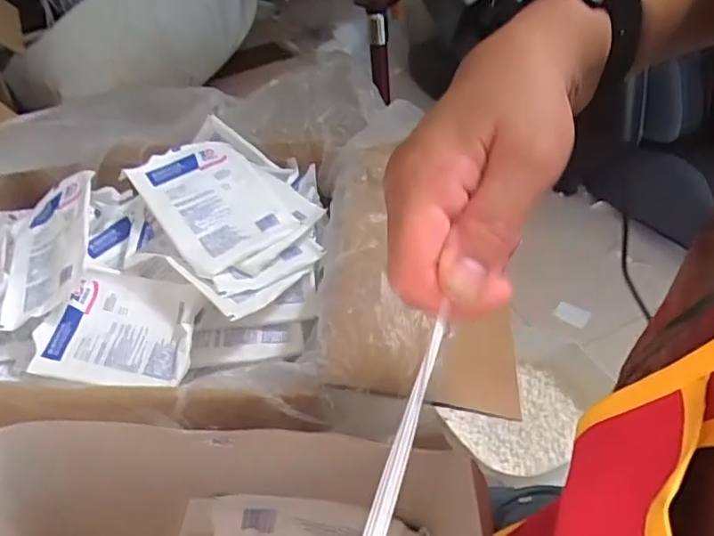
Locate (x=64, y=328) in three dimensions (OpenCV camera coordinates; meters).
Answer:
(-0.317, 0.066, 0.643)

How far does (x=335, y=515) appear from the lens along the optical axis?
40.3cm

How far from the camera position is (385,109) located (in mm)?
778

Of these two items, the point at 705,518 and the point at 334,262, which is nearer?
the point at 705,518

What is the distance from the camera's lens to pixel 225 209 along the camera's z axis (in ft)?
2.23

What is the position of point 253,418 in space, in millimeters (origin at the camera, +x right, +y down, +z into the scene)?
(-96, 138, 546)

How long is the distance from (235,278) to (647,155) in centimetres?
109.2

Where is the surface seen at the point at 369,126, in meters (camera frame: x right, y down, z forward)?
(0.017, -0.184, 0.774)

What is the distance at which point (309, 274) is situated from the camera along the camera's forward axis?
0.69 metres

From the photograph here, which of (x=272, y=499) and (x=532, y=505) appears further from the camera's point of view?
(x=532, y=505)

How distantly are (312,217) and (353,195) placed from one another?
2.96 inches

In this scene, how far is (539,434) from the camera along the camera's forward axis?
0.90 metres

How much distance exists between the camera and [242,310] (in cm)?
62.0

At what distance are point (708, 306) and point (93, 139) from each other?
83.8 cm

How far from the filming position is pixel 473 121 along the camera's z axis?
0.22m

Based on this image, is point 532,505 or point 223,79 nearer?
point 532,505

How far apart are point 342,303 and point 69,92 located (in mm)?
1662

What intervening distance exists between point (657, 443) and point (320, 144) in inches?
27.76

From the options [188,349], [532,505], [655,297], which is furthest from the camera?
[655,297]

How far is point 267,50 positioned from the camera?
2.58m

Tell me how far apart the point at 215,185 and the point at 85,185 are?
150mm

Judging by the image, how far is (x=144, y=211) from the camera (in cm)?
70.8

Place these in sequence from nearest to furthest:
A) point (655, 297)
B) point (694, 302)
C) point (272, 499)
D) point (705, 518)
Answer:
point (705, 518)
point (694, 302)
point (272, 499)
point (655, 297)
